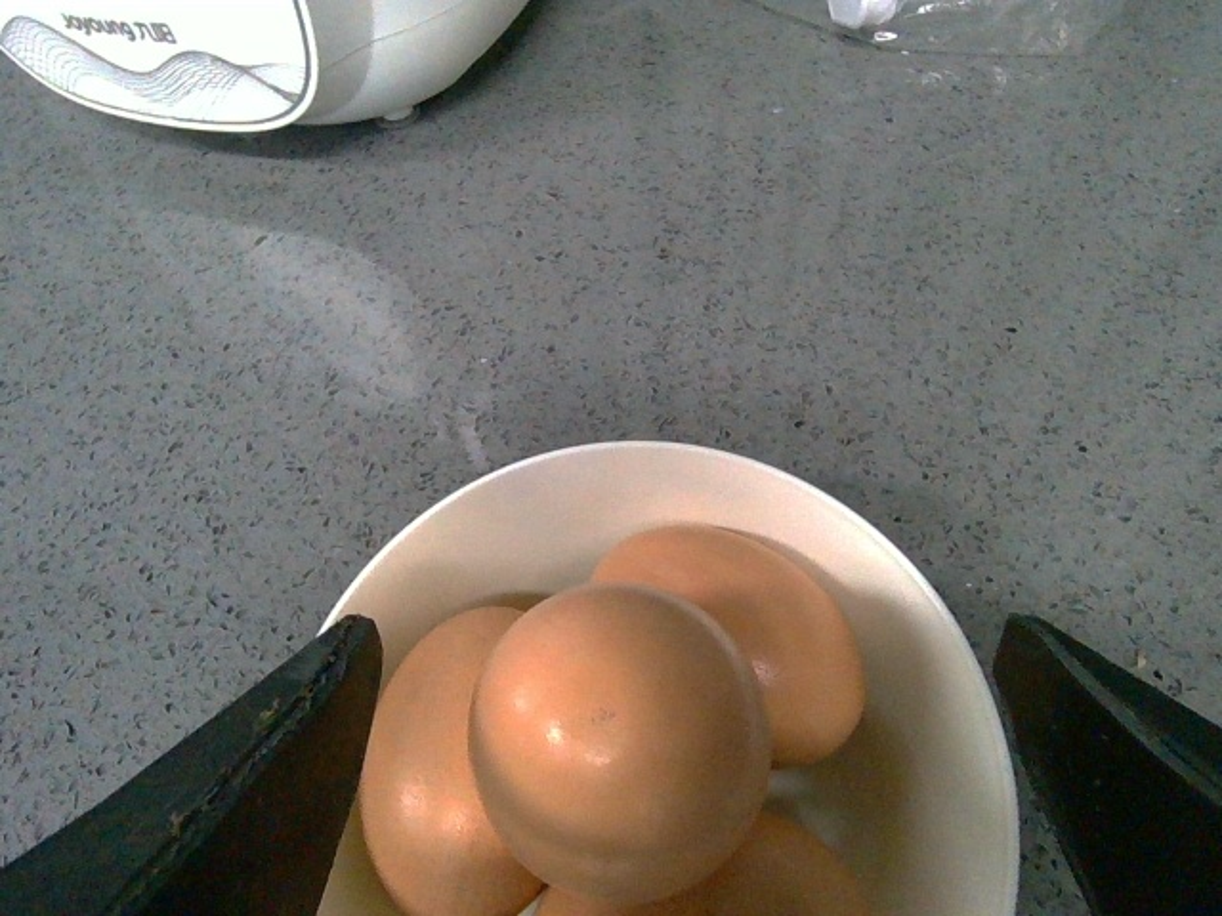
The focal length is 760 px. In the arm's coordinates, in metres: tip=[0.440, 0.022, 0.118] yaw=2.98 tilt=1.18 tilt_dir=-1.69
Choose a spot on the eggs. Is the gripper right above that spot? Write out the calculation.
Eggs: pixel (621, 741)
Where the gripper would land: (672, 638)
Offset right in the image ≈ -0.006 m
Offset up in the image ≈ -0.015 m
Image right, in the arm's axes = (cos(yaw), sin(yaw)) = (cos(2.98), sin(2.98)) = (-0.987, 0.161)
Image up, in the arm's axes = (-sin(yaw), cos(yaw)) = (-0.161, -0.987)
Move = offset right × image right + offset up × image up = -0.006 × (-0.987, 0.161) + (-0.015) × (-0.161, -0.987) = (0.008, 0.014) m
Target = tip + move = (0.440, 0.022) + (0.008, 0.014) = (0.448, 0.036) m
Length of the move = √(0.008² + 0.014²) = 0.016 m
Lined up (within 0.02 m)? 0.016 < 0.02, so yes
